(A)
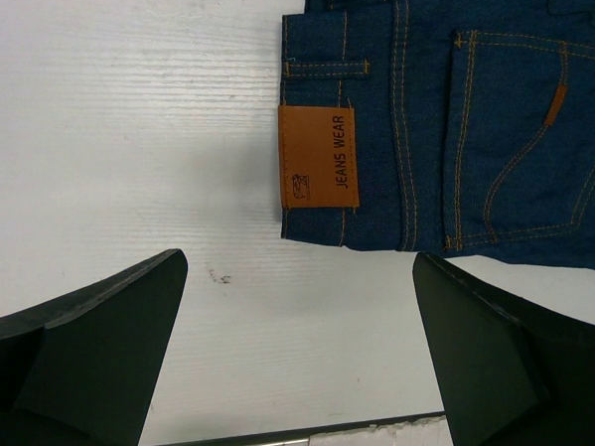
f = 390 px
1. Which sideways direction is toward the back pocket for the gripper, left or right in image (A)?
right
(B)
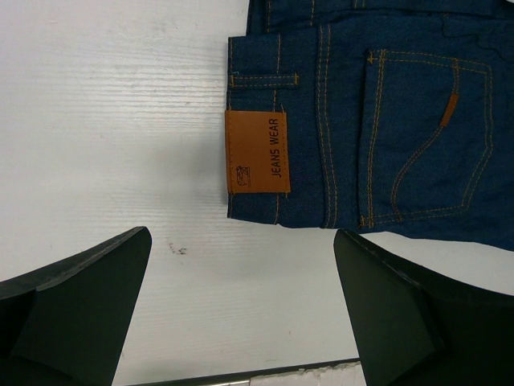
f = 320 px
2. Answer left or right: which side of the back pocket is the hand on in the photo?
left
